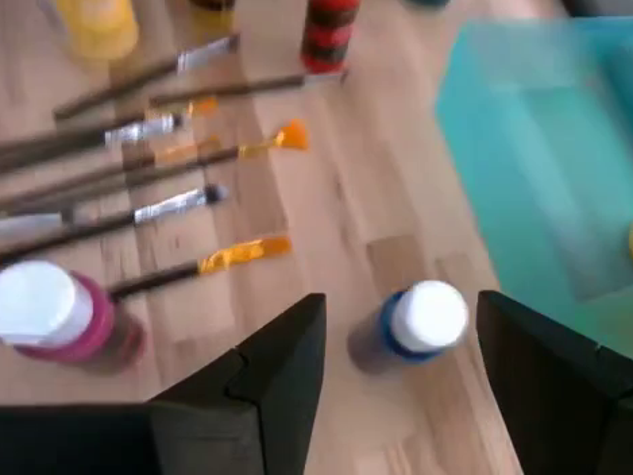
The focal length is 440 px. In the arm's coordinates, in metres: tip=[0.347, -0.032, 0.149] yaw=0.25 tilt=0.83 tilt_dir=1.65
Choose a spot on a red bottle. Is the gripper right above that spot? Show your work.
Red bottle: at (336, 22)
Spot straight below the gripper: (336, 383)
Offset right in the image ≈ -0.015 m
Offset up in the image ≈ 0.215 m
Image right, in the arm's axes = (cos(yaw), sin(yaw)) = (cos(0.25), sin(0.25)) = (0.969, 0.247)
Image up, in the arm's axes = (-sin(yaw), cos(yaw)) = (-0.247, 0.969)
Move = offset right * image right + offset up * image up = -0.015 * (0.969, 0.247) + 0.215 * (-0.247, 0.969) = (-0.068, 0.205) m
New position = tip + move = (0.347, -0.032) + (-0.068, 0.205) = (0.279, 0.173) m
Length of the move = sqrt((-0.068)^2 + 0.205^2) = 0.216 m
Lined up (within 0.02 m)? 0.216 >= 0.02, so no
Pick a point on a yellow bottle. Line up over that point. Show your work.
Yellow bottle: at (91, 14)
Spot straight below the gripper: (336, 383)
Offset right in the image ≈ -0.159 m
Offset up in the image ≈ 0.193 m
Image right, in the arm's axes = (cos(yaw), sin(yaw)) = (cos(0.25), sin(0.25)) = (0.969, 0.247)
Image up, in the arm's axes = (-sin(yaw), cos(yaw)) = (-0.247, 0.969)
Move = offset right * image right + offset up * image up = -0.159 * (0.969, 0.247) + 0.193 * (-0.247, 0.969) = (-0.202, 0.148) m
New position = tip + move = (0.347, -0.032) + (-0.202, 0.148) = (0.145, 0.116) m
Length of the move = sqrt((-0.202)^2 + 0.148^2) = 0.250 m
Already lined up (within 0.02 m)? 0.250 >= 0.02, so no
